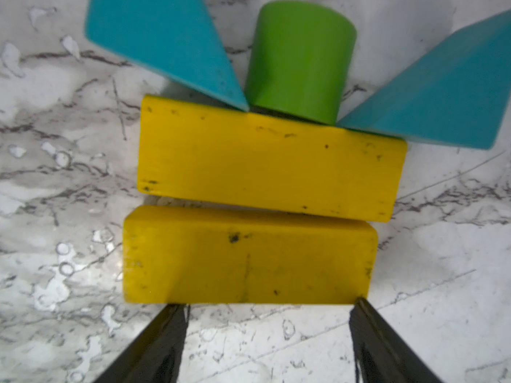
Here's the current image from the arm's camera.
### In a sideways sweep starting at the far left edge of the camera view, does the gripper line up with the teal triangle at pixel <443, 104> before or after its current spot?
after

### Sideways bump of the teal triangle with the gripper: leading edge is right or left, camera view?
right

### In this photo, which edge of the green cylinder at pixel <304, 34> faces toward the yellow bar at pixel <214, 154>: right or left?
left

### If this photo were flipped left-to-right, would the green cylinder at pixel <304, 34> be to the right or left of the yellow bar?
left

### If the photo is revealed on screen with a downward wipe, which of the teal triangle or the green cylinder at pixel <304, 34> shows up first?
the green cylinder

